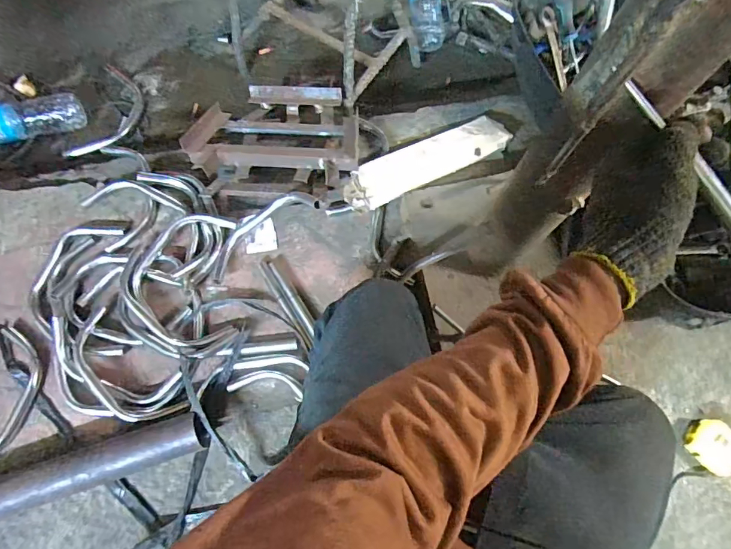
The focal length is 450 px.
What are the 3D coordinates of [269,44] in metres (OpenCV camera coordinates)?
(-0.258, -0.616, 1.208)

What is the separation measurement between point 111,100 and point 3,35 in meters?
0.337

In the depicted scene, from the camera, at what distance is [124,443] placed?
2.277 ft

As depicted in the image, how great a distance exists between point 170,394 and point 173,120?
28.82 inches

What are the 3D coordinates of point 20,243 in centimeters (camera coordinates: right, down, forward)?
(-63.6, -5.8, 83.9)

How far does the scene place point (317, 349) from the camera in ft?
2.076

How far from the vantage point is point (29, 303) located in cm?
79.4

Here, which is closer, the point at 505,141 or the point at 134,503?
the point at 134,503

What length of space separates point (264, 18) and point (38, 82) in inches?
22.87

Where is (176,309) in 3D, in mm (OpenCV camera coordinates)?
(-329, 61, 787)

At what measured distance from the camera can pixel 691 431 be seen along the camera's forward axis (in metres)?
0.716

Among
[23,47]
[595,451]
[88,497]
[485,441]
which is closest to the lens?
[485,441]

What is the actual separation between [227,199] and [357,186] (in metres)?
0.250

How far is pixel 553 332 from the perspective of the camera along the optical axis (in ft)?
0.945

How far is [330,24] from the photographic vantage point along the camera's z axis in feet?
4.004

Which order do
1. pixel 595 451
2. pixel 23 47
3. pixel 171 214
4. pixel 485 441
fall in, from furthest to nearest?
1. pixel 23 47
2. pixel 171 214
3. pixel 595 451
4. pixel 485 441

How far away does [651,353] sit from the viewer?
76.8 cm

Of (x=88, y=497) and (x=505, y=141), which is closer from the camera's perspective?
(x=88, y=497)

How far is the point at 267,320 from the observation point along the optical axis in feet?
2.583

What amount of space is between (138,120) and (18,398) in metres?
0.675

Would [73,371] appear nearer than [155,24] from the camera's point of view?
Yes

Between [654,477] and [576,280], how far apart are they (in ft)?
1.193

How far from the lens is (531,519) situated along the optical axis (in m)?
0.451
